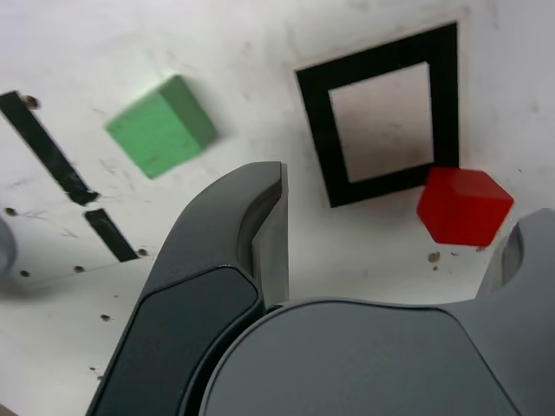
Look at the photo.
Operator: Tell me whether the red cube at (x=463, y=207) is left or right of the green cube at (x=165, y=129) in the image.
Robot: right
Operator: Does the red cube at (x=463, y=207) measure under 0.03 metres across? Answer yes or no.
Robot: no
Operator: In the image, to move the green cube at (x=165, y=129) to the red cube at (x=463, y=207), is the direction down or up?
Robot: down
Operator: Is the green cube at (x=165, y=129) more than 0.079 metres wide? Answer yes or no.
Robot: no
